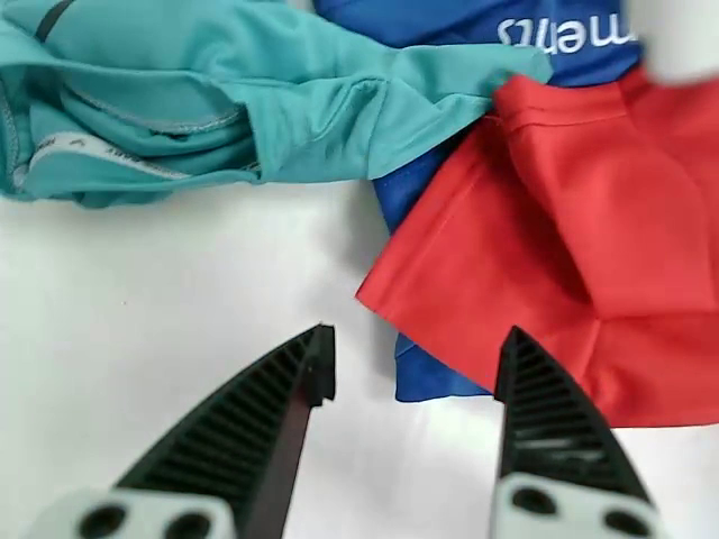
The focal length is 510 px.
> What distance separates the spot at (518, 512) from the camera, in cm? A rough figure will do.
7 cm
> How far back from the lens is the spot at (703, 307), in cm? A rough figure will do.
22 cm
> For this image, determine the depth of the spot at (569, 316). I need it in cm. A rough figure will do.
22 cm
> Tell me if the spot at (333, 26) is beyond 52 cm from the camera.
No
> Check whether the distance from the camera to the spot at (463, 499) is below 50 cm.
Yes
